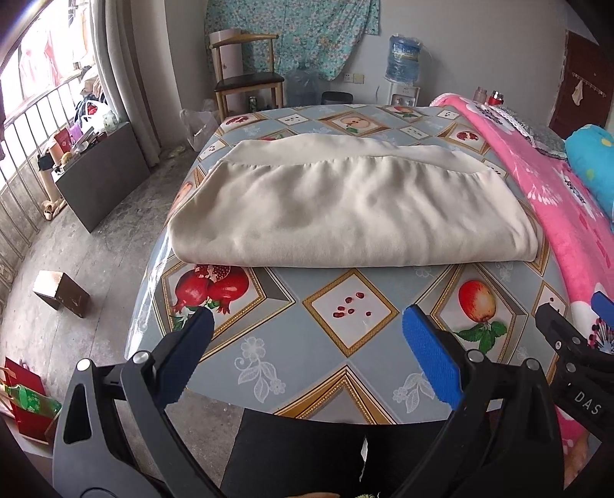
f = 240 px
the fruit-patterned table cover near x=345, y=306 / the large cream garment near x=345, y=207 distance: 4.5 in.
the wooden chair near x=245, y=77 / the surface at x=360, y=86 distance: 39.3 in.
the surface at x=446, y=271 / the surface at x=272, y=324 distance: 7.8 in.
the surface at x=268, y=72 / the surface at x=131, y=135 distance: 37.4 in.
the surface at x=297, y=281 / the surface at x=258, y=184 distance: 5.5 in.
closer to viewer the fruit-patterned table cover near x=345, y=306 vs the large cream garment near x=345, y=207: The fruit-patterned table cover.
